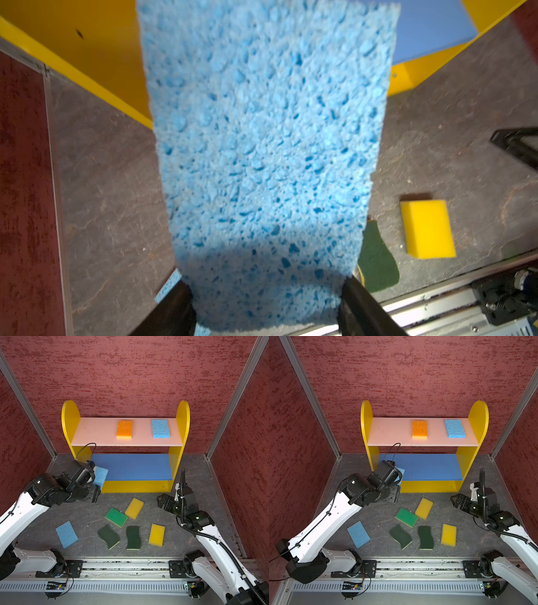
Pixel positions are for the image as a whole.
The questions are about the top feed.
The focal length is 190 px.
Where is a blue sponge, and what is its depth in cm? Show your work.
Position in the image: (268, 146)
Edge pixels: (159, 168), (375, 168)
Size in pixels = 375 - 159 = 216 px
Real size ~ 7.1 cm
Depth = focal length * real size / size in pixels = 190 * 7.1 / 216 = 6.2 cm
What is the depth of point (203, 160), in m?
0.06
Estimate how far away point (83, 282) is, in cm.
37.5
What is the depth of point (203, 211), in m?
0.07
